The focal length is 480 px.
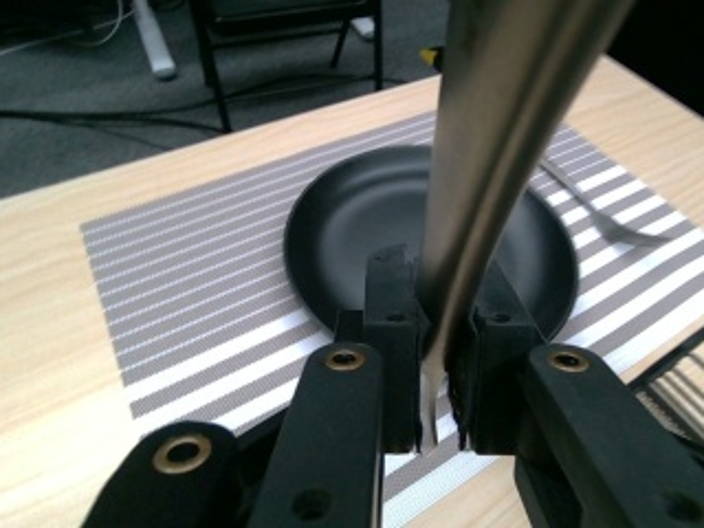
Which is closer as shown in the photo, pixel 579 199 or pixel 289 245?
pixel 289 245

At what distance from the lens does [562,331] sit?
0.327 meters

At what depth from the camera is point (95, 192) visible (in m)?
0.403

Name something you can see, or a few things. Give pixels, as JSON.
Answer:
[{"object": "knife", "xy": [496, 141]}]

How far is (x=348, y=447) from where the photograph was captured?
55 millimetres

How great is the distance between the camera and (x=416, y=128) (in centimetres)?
46.3

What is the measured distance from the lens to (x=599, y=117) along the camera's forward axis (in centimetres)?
48.2

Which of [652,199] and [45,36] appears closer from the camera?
[652,199]

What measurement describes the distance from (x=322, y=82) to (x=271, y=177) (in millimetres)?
1304

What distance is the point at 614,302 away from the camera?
13.44 inches

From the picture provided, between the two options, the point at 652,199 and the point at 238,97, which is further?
the point at 238,97

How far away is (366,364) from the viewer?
7.0 cm

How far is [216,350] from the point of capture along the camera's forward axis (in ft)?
1.040

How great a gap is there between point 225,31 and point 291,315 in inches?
37.50

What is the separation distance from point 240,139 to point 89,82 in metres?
1.448

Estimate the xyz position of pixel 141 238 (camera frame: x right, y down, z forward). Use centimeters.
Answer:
(-15.8, -1.9, 37.3)

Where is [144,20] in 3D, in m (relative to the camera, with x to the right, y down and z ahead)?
(-0.732, -0.861, 1.742)

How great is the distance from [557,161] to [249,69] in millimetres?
1447
